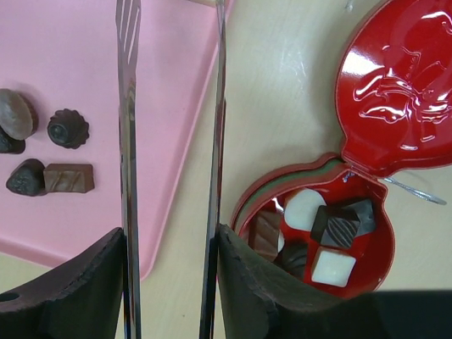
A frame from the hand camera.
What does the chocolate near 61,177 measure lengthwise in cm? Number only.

3.6

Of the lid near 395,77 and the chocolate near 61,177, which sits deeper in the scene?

chocolate

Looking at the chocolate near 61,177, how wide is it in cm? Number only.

2.0

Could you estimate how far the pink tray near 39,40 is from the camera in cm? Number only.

23.0

